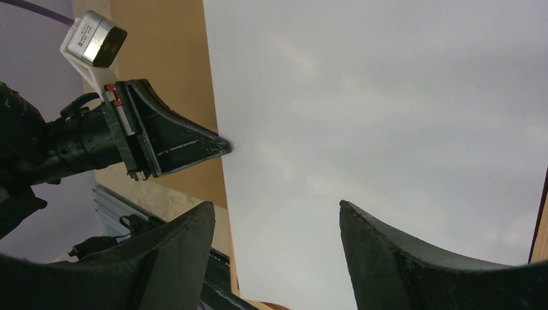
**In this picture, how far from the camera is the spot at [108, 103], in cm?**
25.5

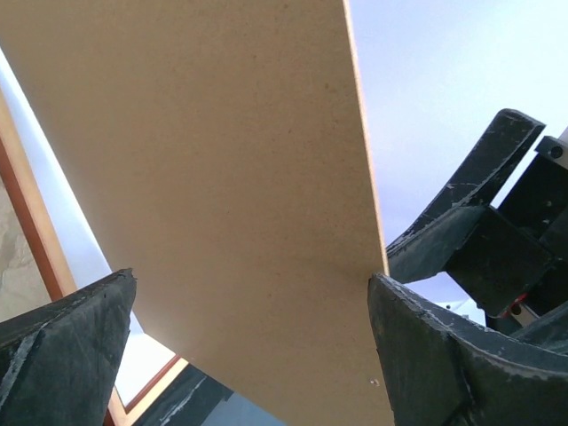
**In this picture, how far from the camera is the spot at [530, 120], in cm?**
19.1

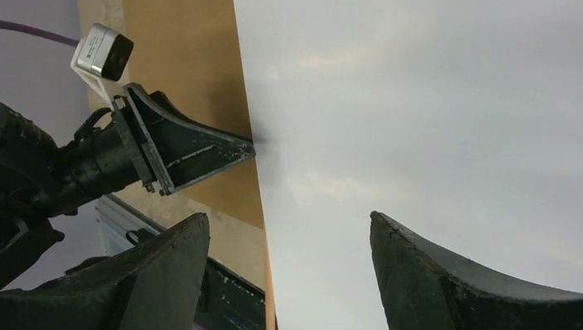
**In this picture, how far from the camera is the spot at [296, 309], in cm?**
39.9

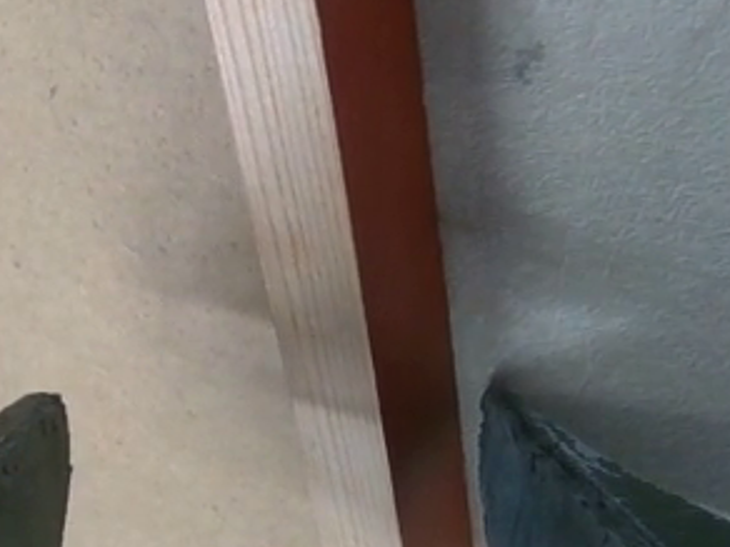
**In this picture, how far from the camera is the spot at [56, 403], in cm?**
13.6

